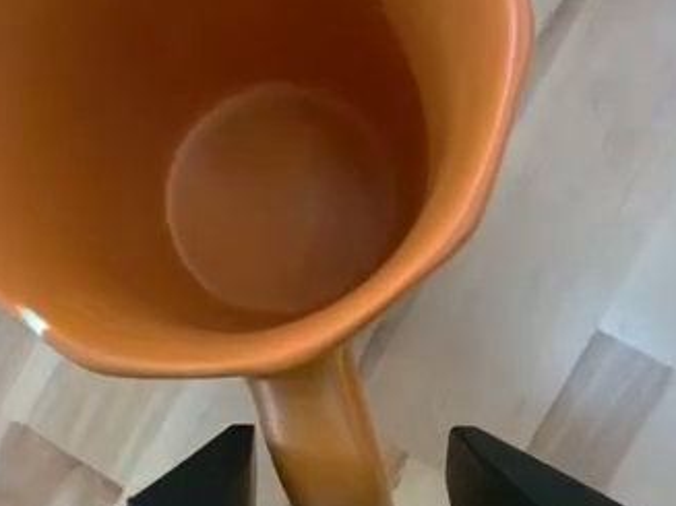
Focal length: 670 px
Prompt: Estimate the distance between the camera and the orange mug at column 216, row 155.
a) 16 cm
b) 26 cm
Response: a

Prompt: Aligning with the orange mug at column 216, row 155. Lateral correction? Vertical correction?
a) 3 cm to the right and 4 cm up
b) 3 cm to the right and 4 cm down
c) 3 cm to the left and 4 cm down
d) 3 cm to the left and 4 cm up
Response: d

